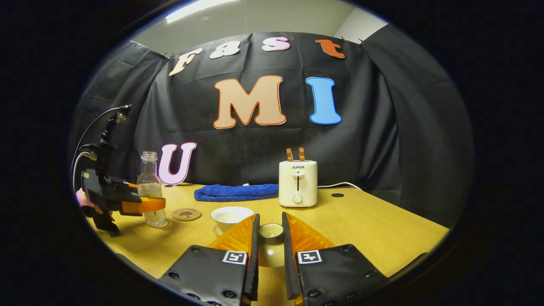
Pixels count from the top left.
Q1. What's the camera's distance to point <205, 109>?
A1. 70.9 centimetres.

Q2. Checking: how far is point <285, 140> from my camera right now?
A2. 68.6 centimetres.

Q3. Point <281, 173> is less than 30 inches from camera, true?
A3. Yes.

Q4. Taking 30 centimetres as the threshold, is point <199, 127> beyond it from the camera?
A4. Yes.

